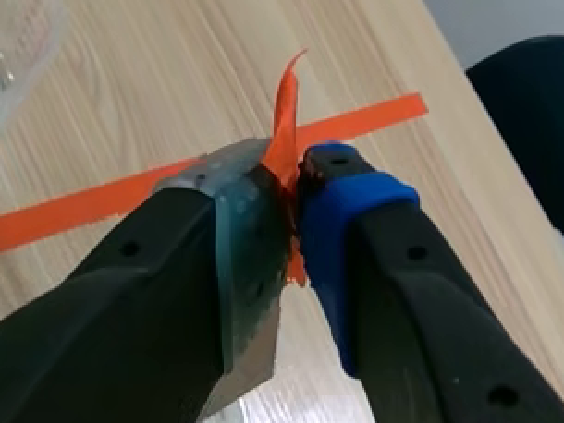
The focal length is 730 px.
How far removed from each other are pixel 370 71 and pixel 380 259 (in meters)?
0.498

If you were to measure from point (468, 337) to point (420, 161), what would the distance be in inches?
19.57

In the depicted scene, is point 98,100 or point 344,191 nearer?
point 344,191

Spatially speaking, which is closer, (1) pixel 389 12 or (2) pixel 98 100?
(2) pixel 98 100

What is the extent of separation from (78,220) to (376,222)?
1.179 ft

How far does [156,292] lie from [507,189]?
0.544 metres

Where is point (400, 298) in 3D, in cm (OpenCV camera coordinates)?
(1.4, 1.0, 8.3)

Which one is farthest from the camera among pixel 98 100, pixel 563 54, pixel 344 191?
pixel 563 54

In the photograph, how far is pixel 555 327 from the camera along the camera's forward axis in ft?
1.837

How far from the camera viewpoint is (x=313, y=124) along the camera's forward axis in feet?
1.736

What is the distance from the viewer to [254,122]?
50.9 cm

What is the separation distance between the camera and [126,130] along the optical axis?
0.468 metres

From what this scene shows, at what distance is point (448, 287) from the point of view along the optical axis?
0.083 m

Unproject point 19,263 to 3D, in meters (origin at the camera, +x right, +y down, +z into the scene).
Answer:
(-0.141, 0.027, 0.415)

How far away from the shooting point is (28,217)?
424 mm

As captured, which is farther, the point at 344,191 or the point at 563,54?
the point at 563,54

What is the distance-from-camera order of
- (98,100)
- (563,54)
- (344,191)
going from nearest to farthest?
(344,191) → (98,100) → (563,54)

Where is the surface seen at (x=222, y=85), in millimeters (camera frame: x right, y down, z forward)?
(-40, -88, 509)

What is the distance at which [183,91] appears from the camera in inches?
19.46

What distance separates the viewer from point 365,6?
0.594 m

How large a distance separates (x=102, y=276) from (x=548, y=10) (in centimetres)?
120.4

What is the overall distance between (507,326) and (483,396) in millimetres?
502

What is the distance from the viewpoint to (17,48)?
43.4cm
